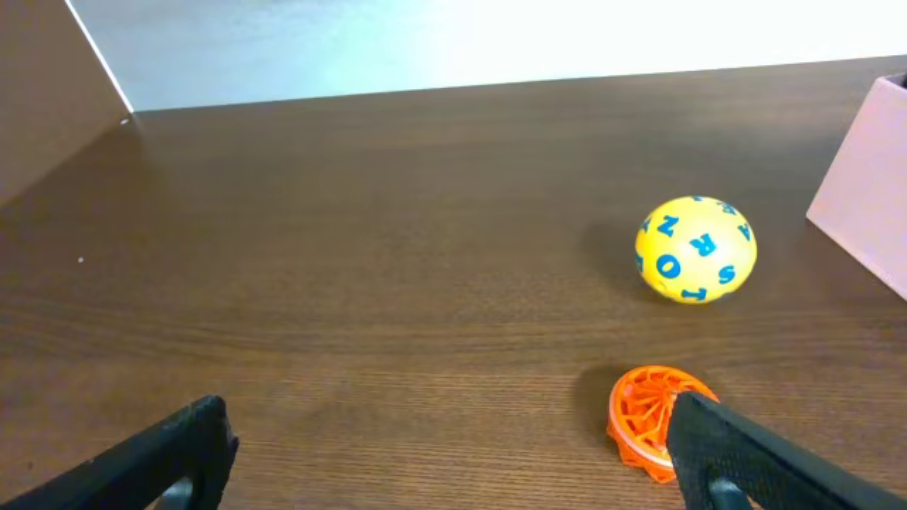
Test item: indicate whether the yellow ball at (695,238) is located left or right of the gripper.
Right

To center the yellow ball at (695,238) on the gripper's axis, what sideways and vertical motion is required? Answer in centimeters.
13.3 centimeters right and 3.1 centimeters down

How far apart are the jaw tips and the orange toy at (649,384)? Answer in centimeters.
Around 16.6 centimeters

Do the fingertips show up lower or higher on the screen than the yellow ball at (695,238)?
Lower

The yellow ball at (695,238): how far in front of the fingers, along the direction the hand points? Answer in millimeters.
Around 162 millimeters

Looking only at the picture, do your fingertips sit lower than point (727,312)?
Yes

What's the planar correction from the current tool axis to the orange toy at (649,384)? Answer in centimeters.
9.6 centimeters right and 8.5 centimeters down

